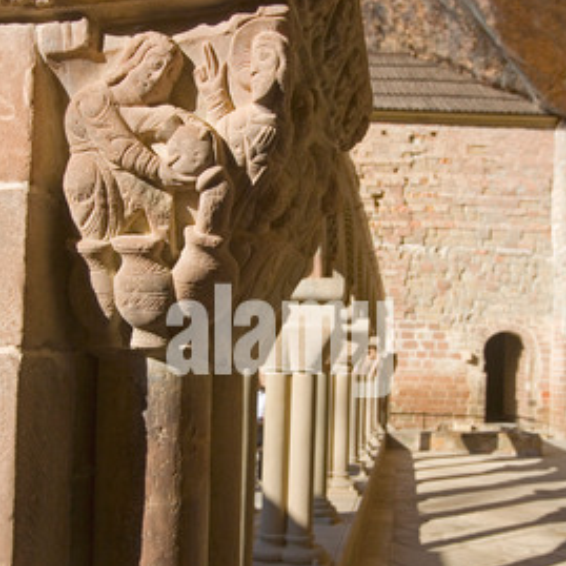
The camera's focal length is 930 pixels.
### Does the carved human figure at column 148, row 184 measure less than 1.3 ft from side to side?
Yep

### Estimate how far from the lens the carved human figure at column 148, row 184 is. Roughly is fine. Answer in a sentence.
The carved human figure at column 148, row 184 has a depth from the camera of 4 ft.

